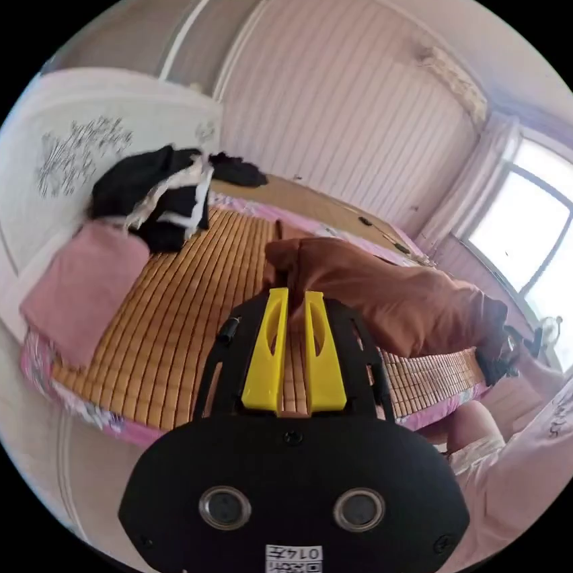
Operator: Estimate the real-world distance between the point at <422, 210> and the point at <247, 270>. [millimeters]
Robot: 2914 millimetres
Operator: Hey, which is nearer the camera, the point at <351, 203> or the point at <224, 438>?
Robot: the point at <224, 438>
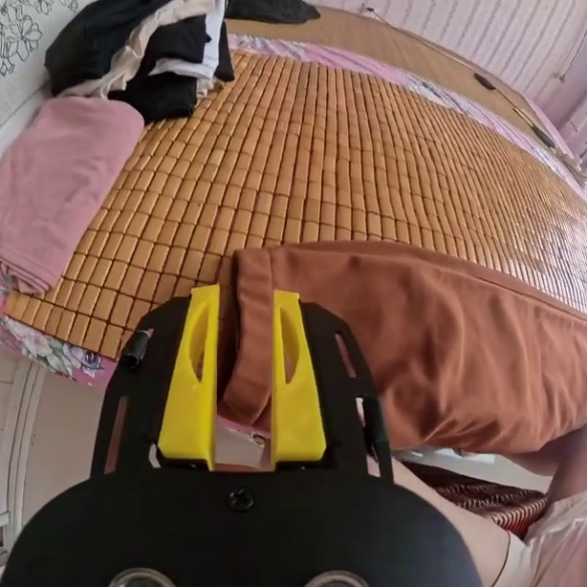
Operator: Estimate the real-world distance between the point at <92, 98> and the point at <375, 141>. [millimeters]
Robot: 604 millimetres
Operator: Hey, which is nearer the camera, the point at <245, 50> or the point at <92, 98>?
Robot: the point at <92, 98>
